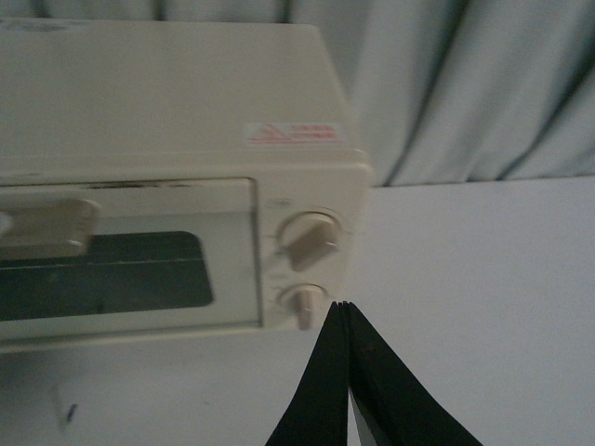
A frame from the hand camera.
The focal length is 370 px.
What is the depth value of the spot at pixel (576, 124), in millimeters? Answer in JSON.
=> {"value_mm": 412}
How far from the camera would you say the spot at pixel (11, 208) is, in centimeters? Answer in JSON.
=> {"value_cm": 18.4}
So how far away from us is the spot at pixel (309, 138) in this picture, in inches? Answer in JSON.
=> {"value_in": 8.1}
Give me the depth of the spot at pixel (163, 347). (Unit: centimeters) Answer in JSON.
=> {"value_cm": 32.0}
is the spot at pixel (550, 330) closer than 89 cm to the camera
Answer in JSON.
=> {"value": true}
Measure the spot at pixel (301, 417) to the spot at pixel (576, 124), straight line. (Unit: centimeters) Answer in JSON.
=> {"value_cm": 49.2}
